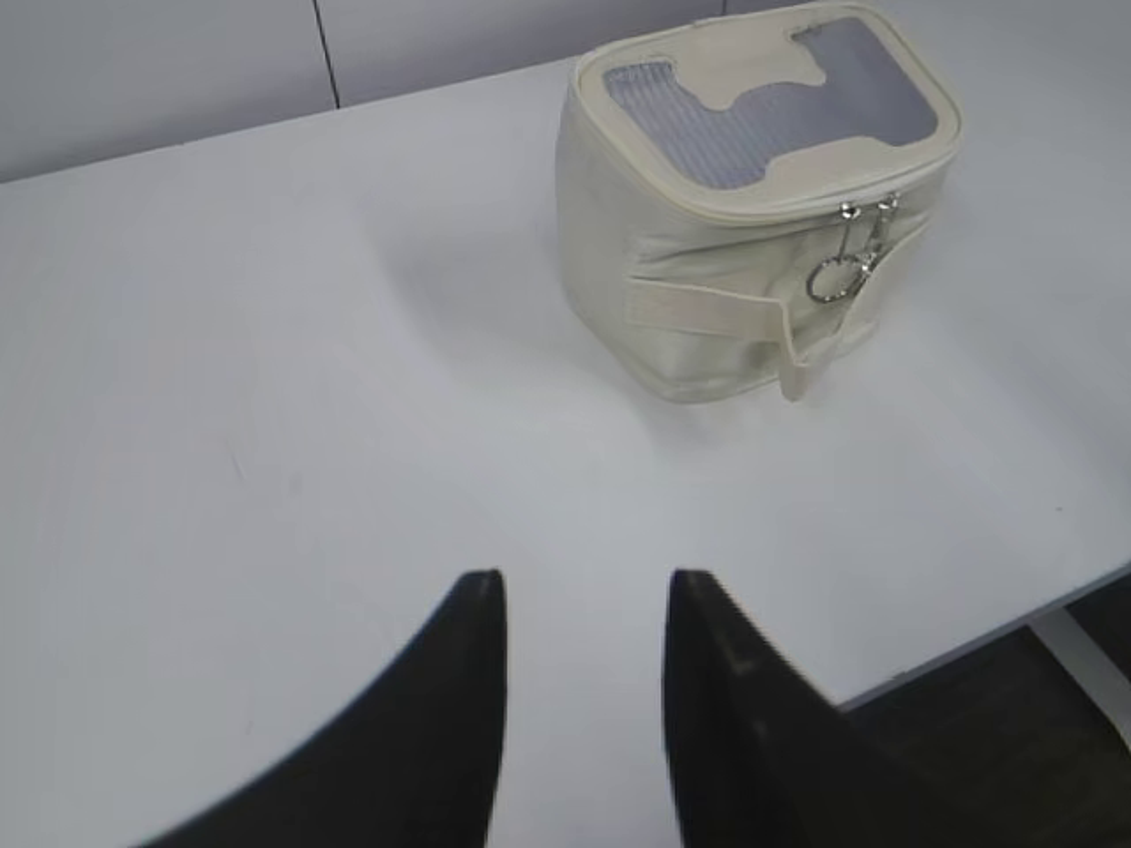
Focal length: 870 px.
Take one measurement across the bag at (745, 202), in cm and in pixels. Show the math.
True size ≈ 19.2 cm
Opposite edges: (559, 209), (937, 196)
Apparent size = sqrt((937 - 559)^2 + (209 - 196)^2) = 378 px
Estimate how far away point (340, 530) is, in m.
0.424
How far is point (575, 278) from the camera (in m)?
0.506
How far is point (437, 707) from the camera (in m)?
0.083
